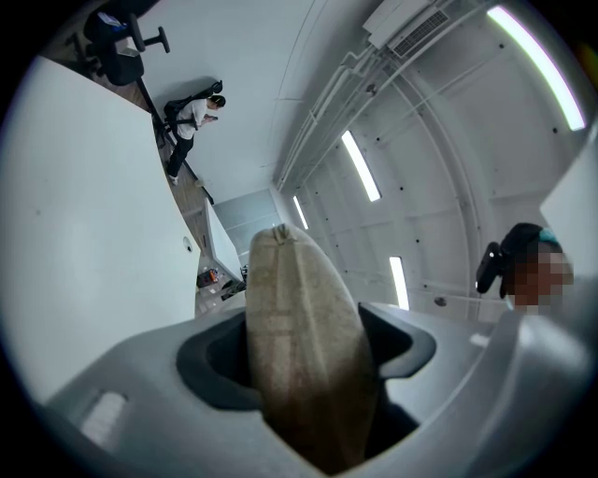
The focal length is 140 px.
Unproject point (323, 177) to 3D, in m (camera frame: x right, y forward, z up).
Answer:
(0.549, 3.994, 1.715)

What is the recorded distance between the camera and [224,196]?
4275mm

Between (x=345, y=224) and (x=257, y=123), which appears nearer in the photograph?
(x=257, y=123)

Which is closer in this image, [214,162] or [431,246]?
[431,246]

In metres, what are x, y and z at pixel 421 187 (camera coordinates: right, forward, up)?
(1.814, 1.754, 0.750)

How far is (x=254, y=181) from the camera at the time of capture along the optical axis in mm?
4323

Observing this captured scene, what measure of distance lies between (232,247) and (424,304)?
359.1 cm

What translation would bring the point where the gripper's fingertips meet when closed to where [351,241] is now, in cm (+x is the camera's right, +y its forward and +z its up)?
(131.8, 377.9, -12.3)

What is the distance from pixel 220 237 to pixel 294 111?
9.058 feet

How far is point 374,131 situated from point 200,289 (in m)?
3.736

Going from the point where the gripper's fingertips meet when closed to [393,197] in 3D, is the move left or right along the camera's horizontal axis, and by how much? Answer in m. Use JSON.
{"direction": "right", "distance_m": 1.619}

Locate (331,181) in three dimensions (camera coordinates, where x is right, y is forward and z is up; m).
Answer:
(0.726, 3.759, 1.508)

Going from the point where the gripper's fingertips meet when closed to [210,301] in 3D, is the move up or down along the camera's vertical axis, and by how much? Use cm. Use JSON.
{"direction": "down", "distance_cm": 89.0}

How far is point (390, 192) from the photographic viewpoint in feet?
7.620

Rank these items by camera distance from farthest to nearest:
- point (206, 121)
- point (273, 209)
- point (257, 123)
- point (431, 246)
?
point (273, 209), point (257, 123), point (431, 246), point (206, 121)

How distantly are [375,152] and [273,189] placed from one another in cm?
368.1

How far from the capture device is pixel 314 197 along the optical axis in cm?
469.4

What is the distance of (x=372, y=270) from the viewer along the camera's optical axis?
3.476 m

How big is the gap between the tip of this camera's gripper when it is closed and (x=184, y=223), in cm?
59.3

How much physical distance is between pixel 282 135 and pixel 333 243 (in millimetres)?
3540

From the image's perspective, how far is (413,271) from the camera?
233.7 centimetres

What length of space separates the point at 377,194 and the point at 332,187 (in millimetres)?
2240

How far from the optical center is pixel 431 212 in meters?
1.750

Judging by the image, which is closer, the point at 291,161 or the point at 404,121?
the point at 404,121

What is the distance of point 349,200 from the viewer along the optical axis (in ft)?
11.108

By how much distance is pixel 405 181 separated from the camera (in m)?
1.964

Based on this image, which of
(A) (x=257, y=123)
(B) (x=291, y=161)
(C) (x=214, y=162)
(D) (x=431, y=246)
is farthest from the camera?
(B) (x=291, y=161)
